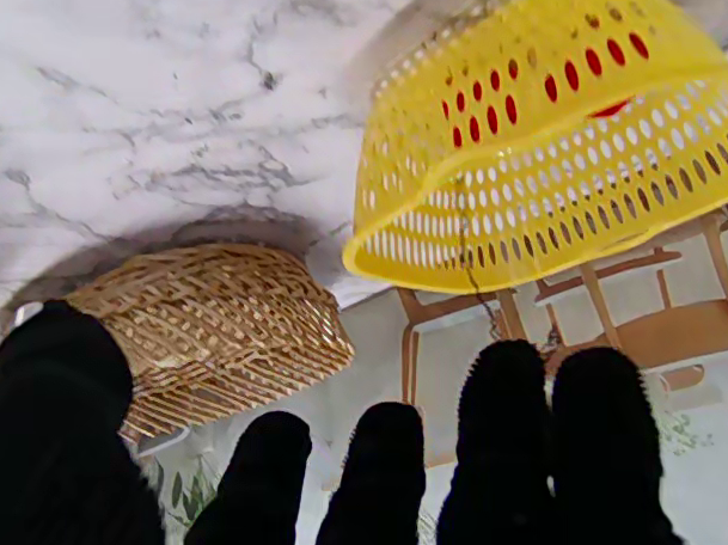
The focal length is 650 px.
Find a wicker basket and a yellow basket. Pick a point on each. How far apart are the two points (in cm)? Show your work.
Wicker basket: at (220, 316), depth ≈ 36.4 cm
Yellow basket: at (640, 145), depth ≈ 31.8 cm
Gap in the image plane ≈ 22.8 cm
Depth gap = 36.4 − 31.8 = 4.6 cm
Straight-line distance = √(gap in the image plane² + depth gap²) = √(22.8² + 4.6²) = 23.3 cm
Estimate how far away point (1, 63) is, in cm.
21.8
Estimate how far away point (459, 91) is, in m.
0.230
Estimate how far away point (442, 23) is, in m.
0.248
